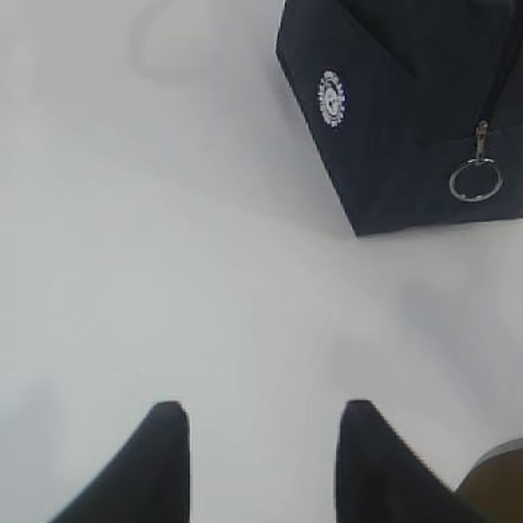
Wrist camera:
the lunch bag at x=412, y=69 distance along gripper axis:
260 mm
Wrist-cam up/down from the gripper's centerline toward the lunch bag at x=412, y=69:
Up
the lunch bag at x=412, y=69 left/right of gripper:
Right
